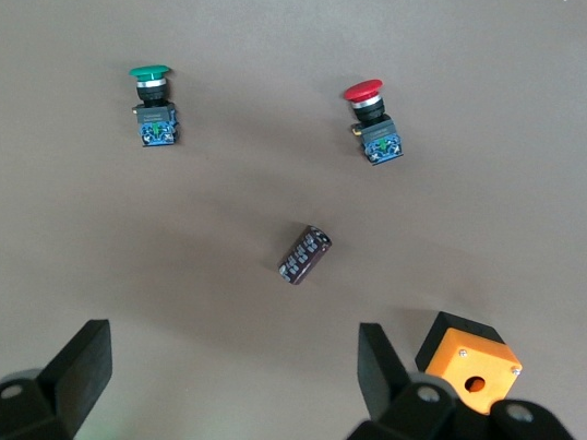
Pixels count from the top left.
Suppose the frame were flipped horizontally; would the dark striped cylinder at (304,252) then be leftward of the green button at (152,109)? yes
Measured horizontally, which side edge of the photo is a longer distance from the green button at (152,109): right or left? right
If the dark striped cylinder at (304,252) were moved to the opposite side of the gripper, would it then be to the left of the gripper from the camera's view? yes
